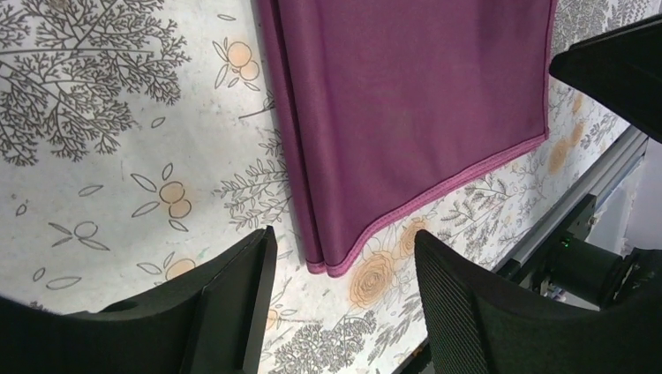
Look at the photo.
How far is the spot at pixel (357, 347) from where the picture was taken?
I'd say 265 mm.
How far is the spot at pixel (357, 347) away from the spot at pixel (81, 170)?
206 mm or so.
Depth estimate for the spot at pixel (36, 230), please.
Depth: 130 mm.
